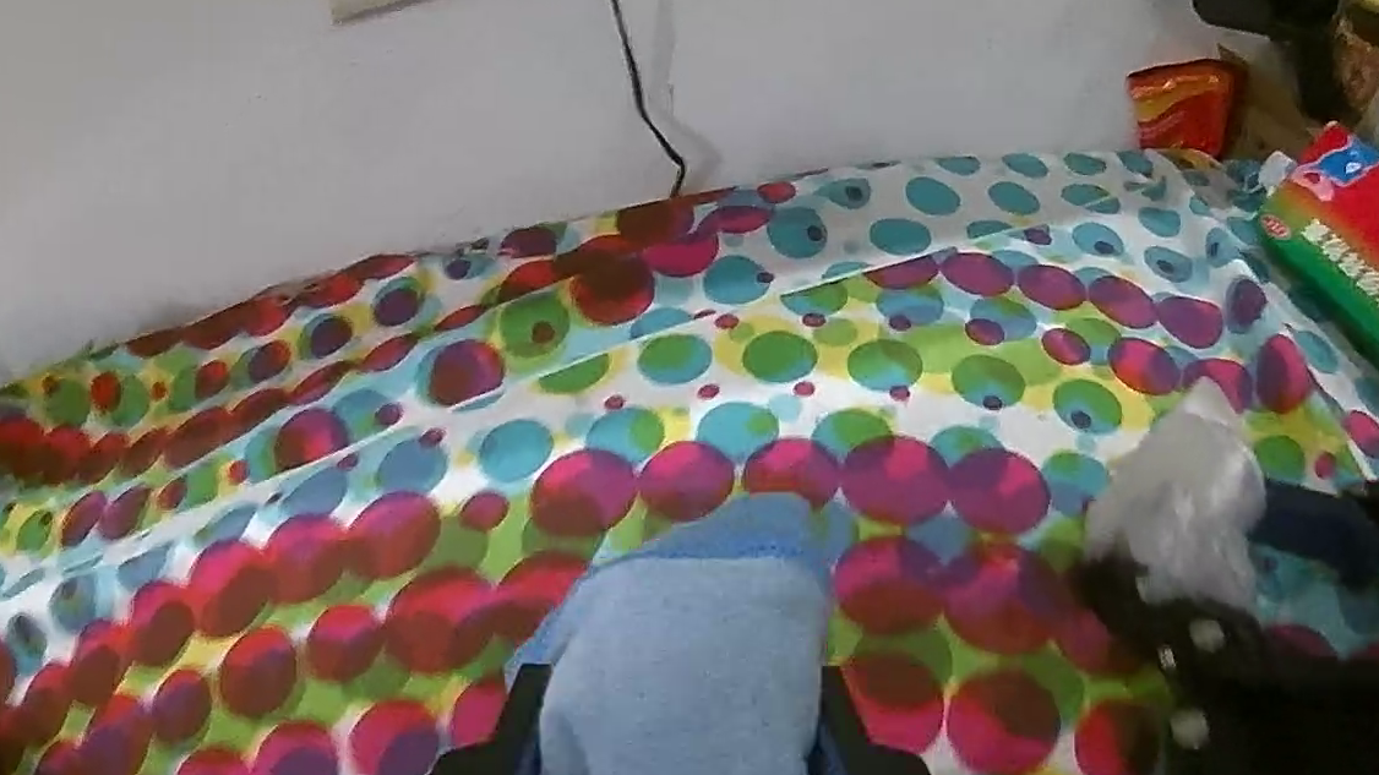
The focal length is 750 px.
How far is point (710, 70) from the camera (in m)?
0.268
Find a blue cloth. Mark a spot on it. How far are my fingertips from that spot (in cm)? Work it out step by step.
Where the fingertips would meet: at (675, 677), depth ≈ 13.1 cm
Blue cloth: at (680, 711), depth ≈ 9.2 cm
Forward = object depth - fingertip depth = 9.2 - 13.1 = -3.9 cm
Right of the fingertips ≈ 0.1 cm
Down from the fingertips ≈ -0.6 cm
Total distance = √(forward² + right² + down²) = √((-3.9)² + 0.1² + (-0.6)²) = 3.9 cm
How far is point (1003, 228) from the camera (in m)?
0.276
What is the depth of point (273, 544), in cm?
21.4
